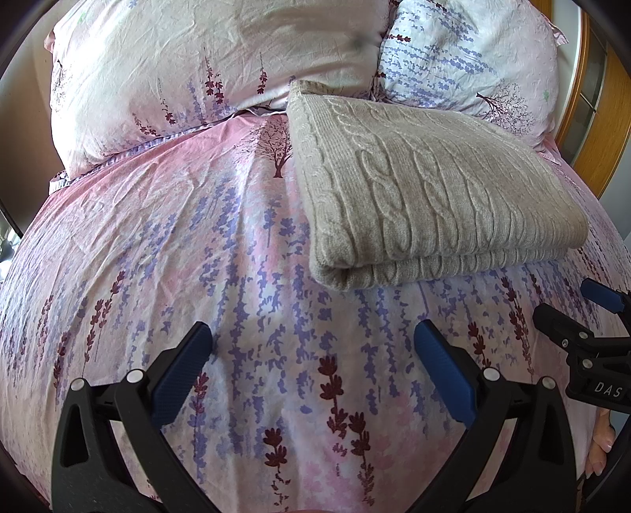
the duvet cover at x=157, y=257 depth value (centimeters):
14.0
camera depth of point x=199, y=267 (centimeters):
13.5
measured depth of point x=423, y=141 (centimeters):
11.6
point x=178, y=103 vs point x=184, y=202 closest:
point x=184, y=202
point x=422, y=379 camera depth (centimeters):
9.5
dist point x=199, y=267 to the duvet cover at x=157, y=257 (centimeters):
3.8
